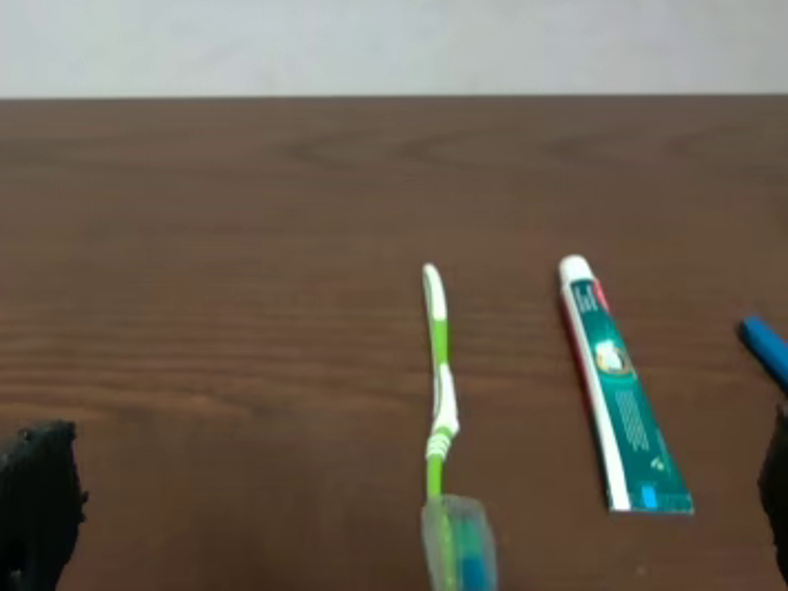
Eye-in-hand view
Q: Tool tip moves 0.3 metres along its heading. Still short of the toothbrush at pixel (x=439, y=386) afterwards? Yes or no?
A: no
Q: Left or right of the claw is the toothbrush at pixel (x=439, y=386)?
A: right
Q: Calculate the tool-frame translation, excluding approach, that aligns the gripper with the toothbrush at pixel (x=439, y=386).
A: right by 0.015 metres / down by 0.149 metres
